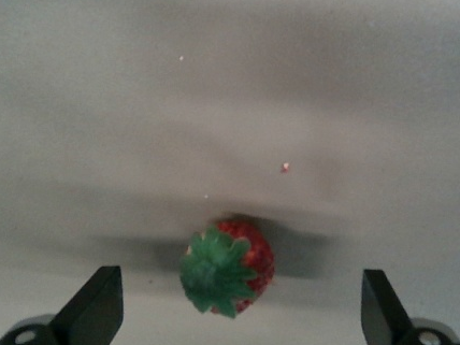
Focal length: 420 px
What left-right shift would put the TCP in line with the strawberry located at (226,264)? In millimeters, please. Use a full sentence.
Relative to the jaws, the side-to-side position of the strawberry located at (226,264) is 5 millimetres to the left.

